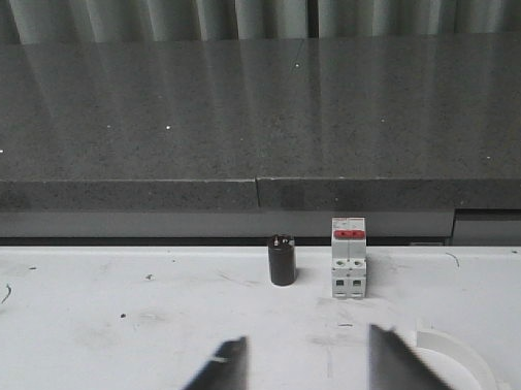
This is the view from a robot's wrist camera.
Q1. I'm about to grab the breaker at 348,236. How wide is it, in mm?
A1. 34 mm

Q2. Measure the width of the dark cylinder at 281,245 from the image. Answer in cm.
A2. 2.8 cm

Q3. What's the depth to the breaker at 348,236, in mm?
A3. 515 mm

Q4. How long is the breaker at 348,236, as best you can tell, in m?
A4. 0.083 m

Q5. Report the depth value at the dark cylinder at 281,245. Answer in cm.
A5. 54.4 cm

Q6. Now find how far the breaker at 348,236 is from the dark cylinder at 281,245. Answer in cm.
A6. 7.6 cm

